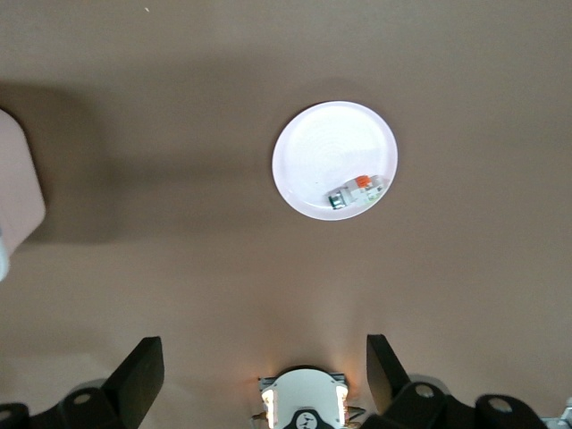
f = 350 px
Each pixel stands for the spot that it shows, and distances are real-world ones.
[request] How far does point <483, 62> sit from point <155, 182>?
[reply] 50.4cm
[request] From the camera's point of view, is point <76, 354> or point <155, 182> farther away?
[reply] point <76, 354>
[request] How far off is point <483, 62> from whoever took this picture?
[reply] 46.9cm
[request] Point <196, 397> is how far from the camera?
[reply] 77.7cm
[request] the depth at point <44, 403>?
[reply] 77.3cm
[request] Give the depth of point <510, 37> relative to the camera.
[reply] 45.5cm
